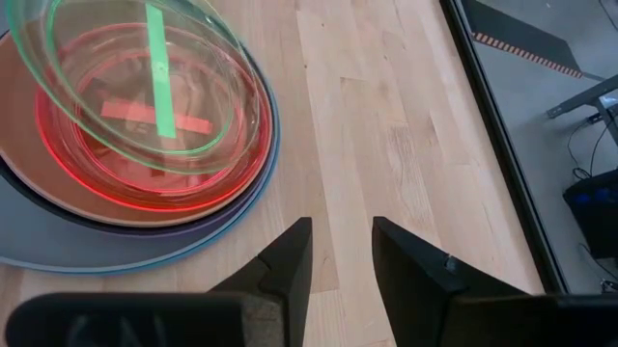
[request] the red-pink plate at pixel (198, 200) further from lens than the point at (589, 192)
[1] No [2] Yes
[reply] [1] No
